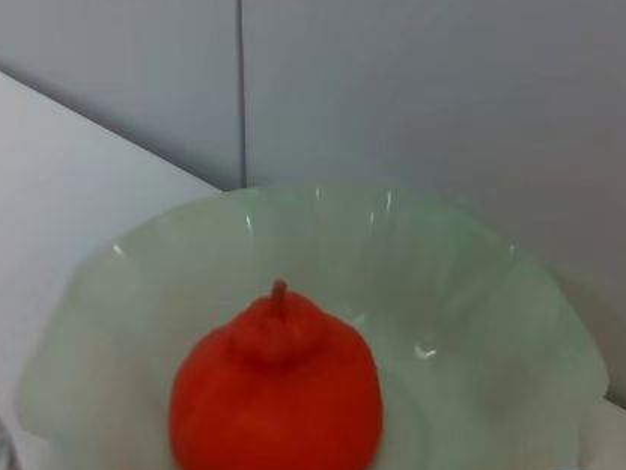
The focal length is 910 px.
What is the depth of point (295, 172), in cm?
49.5
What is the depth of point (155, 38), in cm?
50.7
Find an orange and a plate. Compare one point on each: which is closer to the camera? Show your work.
Orange: at (276, 410), depth ≈ 33.2 cm
Plate: at (498, 305), depth ≈ 40.8 cm
Depths: 33.2 < 40.8
Answer: orange
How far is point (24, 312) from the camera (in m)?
0.432
